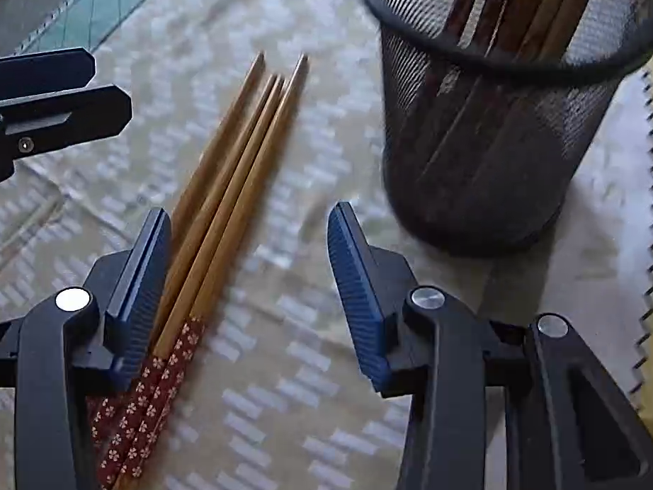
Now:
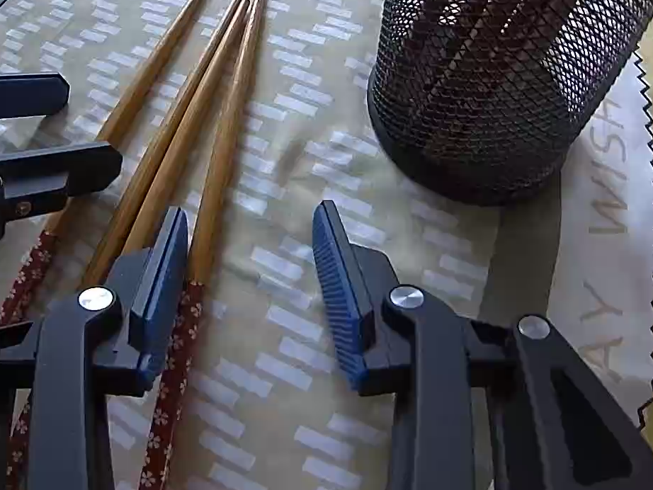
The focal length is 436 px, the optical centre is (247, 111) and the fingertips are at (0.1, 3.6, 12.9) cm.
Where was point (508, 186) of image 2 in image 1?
[502, 239]
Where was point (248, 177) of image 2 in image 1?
[277, 237]
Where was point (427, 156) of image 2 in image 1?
[430, 214]
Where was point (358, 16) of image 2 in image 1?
[378, 86]
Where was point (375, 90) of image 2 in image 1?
[384, 160]
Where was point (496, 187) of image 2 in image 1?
[491, 240]
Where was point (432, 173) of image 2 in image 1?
[433, 230]
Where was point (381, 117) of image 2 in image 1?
[391, 181]
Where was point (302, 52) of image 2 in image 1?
[327, 125]
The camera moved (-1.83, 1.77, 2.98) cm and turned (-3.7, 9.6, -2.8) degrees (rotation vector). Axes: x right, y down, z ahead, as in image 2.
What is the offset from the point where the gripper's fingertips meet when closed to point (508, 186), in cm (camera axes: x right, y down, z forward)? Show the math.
In image 1: (502, 239)
Lens distortion: large, but it has little effect on this depth
Corrected for the turn = (502, 239) rotated by (3.7, -9.6, 2.8) degrees = (404, 210)
Shift in x = 404 - 508 = -104 px
Pixels from centre = 404 - 247 = 157 px
Depth = (focal length × move right - pixels from centre × move ahead) / shift = (436 × (-1.83) - 157 × 2.98) / (-104) = (-797.88 - 467.86) / (-104) = -1265.74 / (-104) = 12.2 cm
Right of the camera ≈ 8.5 cm
Down from the camera ≈ 2.4 cm
Offset = (right, down, depth) - fingertips = (8.5, 2.4, 12.2) - (0.1, 3.6, 12.9) = (8.4, -1.2, -0.7) cm
Would closing now pinch that exact spot? no
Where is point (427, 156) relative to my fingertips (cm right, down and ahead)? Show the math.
In image 1: (430, 214)
Lens distortion: large, but it has little effect on this depth
Corrected for the turn = (430, 214) rotated by (3.7, -9.6, 2.8) degrees = (343, 187)
Shift in x = 343 - 427 = -84 px
Pixels from centre = 343 - 247 = 96 px
Depth = (focal length × move right - pixels from centre × move ahead) / shift = (436 × (-1.83) - 96 × 2.98) / (-84) = (-797.88 - 286.08) / (-84) = -1083.96 / (-84) = 12.9 cm
Right of the camera ≈ 5.7 cm
Down from the camera ≈ 1.4 cm
Offset = (right, down, depth) - fingertips = (5.7, 1.4, 12.9) - (0.1, 3.6, 12.9) = (5.6, -2.2, 0.0) cm
Would closing now pinch that exact spot? no
